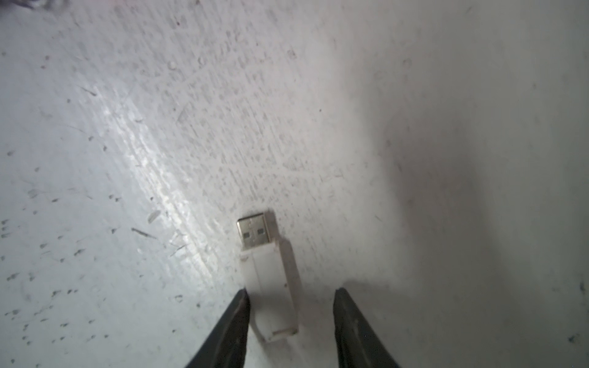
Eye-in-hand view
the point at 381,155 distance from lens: 94 mm
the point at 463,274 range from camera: 105 mm
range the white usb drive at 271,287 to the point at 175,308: 46 mm
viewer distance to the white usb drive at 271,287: 92 mm
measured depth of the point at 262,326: 94 mm
